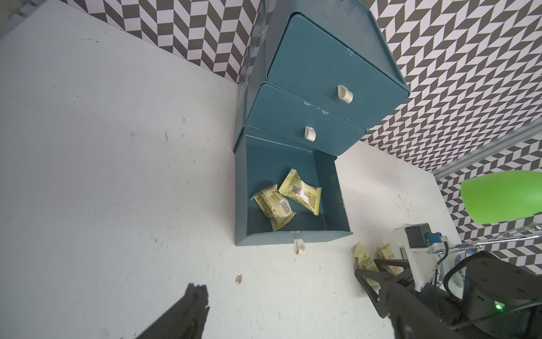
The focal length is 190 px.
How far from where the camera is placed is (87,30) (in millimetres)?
320

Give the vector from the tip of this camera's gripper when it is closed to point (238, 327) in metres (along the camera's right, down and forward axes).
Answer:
(-0.061, 0.131, 0.153)

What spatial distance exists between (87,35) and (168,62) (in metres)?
0.116

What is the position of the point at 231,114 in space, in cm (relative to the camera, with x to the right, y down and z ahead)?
(-11.1, -12.7, 39.9)

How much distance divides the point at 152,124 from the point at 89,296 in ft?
0.740

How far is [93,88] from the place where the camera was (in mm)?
286

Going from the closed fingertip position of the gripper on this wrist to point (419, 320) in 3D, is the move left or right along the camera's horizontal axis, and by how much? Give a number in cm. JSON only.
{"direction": "right", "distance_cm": 4.8}

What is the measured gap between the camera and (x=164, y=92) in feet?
1.122

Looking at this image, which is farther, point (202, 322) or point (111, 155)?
point (111, 155)

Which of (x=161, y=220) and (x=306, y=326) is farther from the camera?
(x=306, y=326)

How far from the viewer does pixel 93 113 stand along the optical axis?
10.66 inches

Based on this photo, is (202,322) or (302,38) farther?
(302,38)

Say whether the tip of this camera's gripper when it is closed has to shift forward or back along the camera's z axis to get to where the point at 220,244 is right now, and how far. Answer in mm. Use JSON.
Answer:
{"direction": "forward", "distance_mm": 185}

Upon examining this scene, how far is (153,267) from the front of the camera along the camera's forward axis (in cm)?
23.1

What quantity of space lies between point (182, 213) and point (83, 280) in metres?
0.111

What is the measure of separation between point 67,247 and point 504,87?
912 mm

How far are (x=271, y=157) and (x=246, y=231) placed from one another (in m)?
0.183

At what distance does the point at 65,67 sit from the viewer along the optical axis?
0.279 metres

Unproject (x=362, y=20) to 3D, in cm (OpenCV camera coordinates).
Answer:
(12.0, -22.9, 29.2)

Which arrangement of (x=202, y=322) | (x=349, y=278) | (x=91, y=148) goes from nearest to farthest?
(x=202, y=322) < (x=91, y=148) < (x=349, y=278)

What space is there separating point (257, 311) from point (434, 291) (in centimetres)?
25.0

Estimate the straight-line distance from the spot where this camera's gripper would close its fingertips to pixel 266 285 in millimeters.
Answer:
219

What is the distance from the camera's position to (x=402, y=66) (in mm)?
440

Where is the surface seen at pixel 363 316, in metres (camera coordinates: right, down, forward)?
(0.144, 0.236, 0.349)

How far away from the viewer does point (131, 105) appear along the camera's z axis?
0.302 m

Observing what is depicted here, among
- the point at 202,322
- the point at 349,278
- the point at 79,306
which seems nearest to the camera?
the point at 202,322

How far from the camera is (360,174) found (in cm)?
54.4
